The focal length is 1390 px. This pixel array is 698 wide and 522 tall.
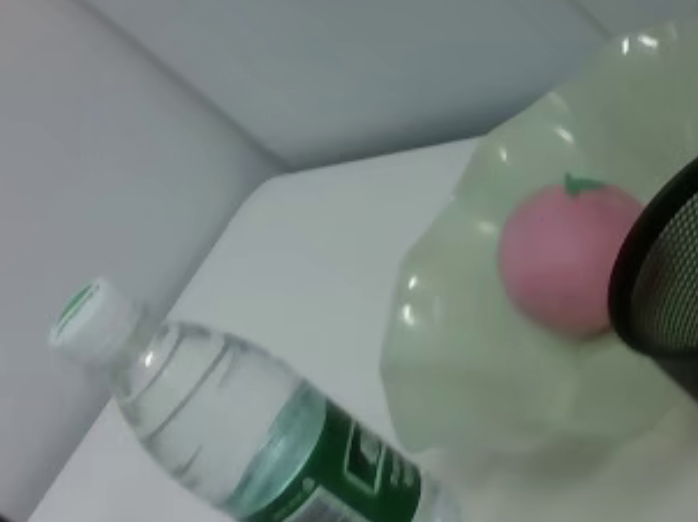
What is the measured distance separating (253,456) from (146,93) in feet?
1.730

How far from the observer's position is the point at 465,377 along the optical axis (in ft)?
1.908

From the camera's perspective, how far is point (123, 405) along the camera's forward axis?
1.709 ft

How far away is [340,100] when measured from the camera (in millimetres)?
889

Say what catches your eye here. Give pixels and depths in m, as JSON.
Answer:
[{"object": "bottle", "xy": [273, 453], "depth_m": 0.518}]

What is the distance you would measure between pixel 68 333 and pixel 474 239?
202 millimetres

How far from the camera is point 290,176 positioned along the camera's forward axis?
987 millimetres

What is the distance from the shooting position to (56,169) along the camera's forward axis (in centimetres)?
96.9

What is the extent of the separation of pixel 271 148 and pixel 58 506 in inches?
11.46

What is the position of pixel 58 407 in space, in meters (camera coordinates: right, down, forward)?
(-0.197, 0.100, 0.973)

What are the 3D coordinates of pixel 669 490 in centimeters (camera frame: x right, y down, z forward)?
(11.3, 8.1, 48.7)

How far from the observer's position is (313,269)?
0.850m

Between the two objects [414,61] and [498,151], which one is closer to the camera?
[498,151]

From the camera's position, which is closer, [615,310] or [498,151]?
[615,310]

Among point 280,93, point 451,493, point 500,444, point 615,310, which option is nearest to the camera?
point 615,310

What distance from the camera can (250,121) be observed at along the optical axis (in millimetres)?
991

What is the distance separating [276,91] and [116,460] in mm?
259

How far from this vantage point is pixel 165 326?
1.702 ft
